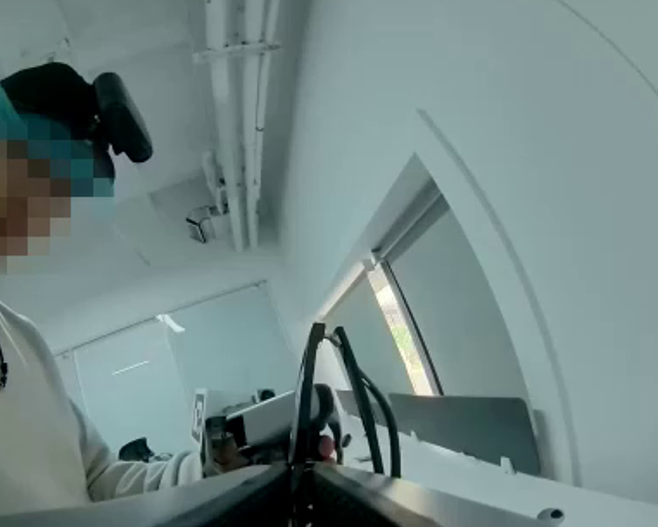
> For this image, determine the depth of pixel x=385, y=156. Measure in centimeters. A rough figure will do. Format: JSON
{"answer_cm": 101}
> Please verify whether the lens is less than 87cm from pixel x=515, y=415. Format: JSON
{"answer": true}
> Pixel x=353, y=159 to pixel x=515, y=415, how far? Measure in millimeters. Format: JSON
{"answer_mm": 1164}
